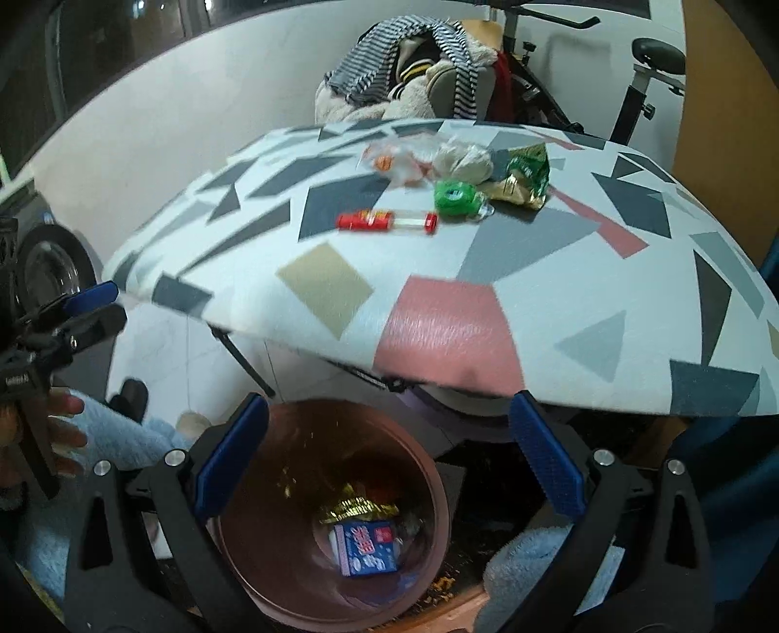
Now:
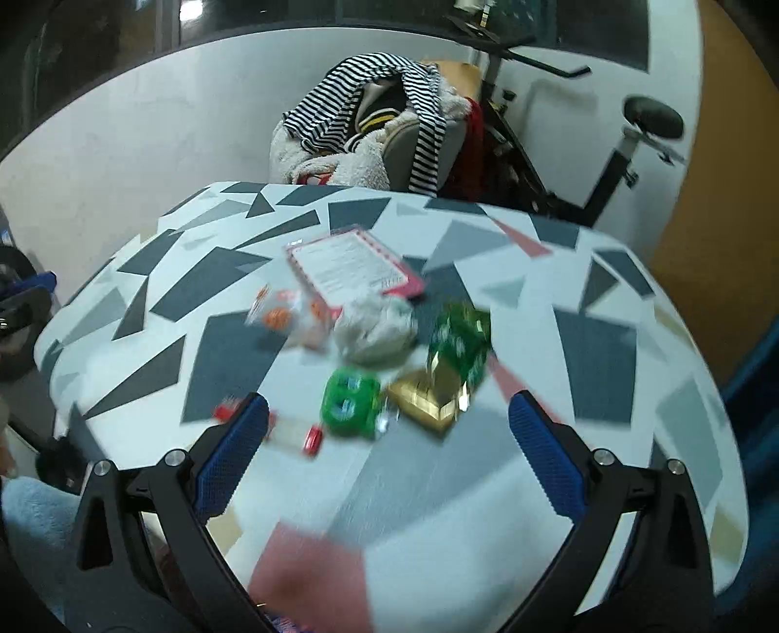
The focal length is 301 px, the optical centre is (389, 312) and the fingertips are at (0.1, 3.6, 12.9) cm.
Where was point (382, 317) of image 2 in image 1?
[470, 149]
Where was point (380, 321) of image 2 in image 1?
[469, 151]
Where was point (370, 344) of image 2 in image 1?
[463, 165]
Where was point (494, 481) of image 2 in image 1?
[577, 246]
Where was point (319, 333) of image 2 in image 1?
[417, 172]
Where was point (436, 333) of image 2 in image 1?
[508, 164]
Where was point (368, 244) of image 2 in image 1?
[437, 137]
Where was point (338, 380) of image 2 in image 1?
[444, 184]
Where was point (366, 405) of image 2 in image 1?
[470, 195]
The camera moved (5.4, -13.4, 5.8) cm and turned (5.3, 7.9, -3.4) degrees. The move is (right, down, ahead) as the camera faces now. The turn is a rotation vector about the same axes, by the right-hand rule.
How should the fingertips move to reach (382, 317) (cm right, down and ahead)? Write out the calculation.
In image 1: (470, 149)
Lens distortion: too large to triangulate
Estimated depth ≈ 22.0 cm
Right of the camera = (x − centre x) × depth / focal length = (382 − 389) × 22.0 / 301 = -0.5 cm
Down from the camera = (y − centre y) × depth / focal length = (317 − 312) × 22.0 / 301 = 0.4 cm
Offset = (right, down, depth) − fingertips = (-0.5, 0.4, 22.0) − (0.1, 3.6, 12.9) = (-0.6, -3.2, 9.1) cm
Between the fingers? no
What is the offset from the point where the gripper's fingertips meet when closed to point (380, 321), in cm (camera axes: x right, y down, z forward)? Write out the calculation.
In image 1: (469, 151)
Lens distortion: too large to triangulate
Estimated depth ≈ 21.9 cm
Right of the camera = (x − centre x) × depth / focal length = (380 − 389) × 21.9 / 301 = -0.7 cm
Down from the camera = (y − centre y) × depth / focal length = (321 − 312) × 21.9 / 301 = 0.7 cm
Offset = (right, down, depth) − fingertips = (-0.7, 0.7, 21.9) − (0.1, 3.6, 12.9) = (-0.8, -2.9, 9.0) cm
Between the fingers? no
